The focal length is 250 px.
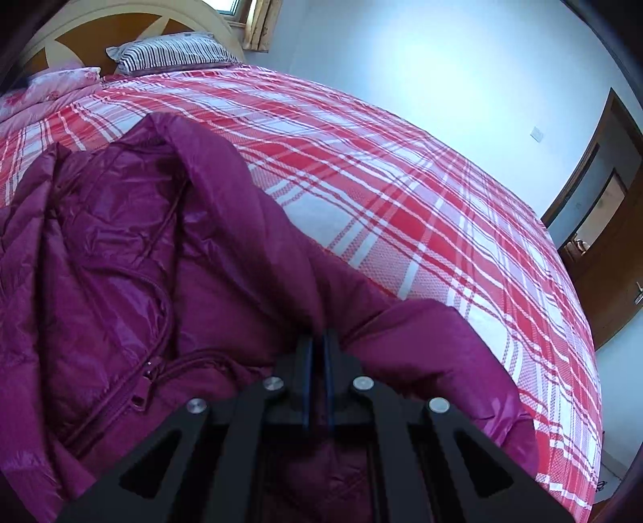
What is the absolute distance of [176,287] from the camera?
103mm

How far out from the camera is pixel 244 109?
0.351 meters

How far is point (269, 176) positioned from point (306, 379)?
0.175 meters

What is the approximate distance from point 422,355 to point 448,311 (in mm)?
31

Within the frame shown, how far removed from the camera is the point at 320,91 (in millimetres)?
721

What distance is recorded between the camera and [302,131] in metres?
0.322

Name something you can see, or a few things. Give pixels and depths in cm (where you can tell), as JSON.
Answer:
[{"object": "striped pillow", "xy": [173, 52]}, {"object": "pink floral pillow", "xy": [52, 86]}, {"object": "red plaid bed", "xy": [402, 193], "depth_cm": 25.8}, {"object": "magenta puffer jacket", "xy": [120, 250], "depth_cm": 9.6}, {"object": "wooden headboard", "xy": [100, 31]}]

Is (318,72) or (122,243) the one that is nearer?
(122,243)

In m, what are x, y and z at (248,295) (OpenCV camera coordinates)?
(-0.029, 0.010, 0.106)

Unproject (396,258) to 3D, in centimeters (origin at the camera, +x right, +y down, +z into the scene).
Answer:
(6.2, -1.2, 17.6)

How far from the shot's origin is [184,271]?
10.8 cm

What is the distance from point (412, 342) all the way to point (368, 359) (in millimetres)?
22

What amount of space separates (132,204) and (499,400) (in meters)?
0.219

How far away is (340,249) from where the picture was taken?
16.2cm

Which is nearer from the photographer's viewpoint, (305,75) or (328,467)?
(328,467)

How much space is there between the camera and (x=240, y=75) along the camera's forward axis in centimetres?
64.0

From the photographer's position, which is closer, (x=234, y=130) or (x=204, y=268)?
(x=204, y=268)

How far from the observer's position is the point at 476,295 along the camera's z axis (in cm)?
18.5
